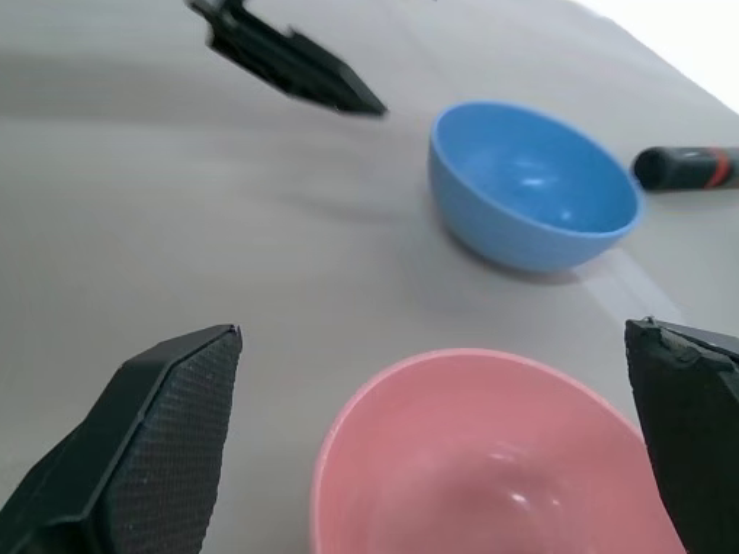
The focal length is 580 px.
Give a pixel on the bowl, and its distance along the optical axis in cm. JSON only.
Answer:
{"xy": [507, 488], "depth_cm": 23.1}

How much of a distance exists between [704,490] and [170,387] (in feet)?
0.233

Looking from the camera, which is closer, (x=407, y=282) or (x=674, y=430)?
(x=674, y=430)

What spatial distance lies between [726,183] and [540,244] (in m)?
0.292

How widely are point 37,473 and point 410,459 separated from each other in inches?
6.96

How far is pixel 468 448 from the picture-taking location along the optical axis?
23.1 centimetres

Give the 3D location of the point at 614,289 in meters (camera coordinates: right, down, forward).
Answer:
(0.155, 0.008, 0.355)

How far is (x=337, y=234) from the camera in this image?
1.053ft

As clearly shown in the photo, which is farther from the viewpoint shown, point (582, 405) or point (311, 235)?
point (311, 235)

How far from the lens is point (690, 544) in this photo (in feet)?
0.254

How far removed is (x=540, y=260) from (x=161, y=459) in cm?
27.7

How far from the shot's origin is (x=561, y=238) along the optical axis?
29.9 centimetres

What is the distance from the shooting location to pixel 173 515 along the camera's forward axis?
72 millimetres

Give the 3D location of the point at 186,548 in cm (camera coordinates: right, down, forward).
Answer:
(-2.5, 3.7, 7.7)

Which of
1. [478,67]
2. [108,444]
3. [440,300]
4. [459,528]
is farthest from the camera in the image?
[478,67]

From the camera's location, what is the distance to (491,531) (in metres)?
0.219

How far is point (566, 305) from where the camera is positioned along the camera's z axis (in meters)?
0.332

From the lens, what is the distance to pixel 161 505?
0.069 metres
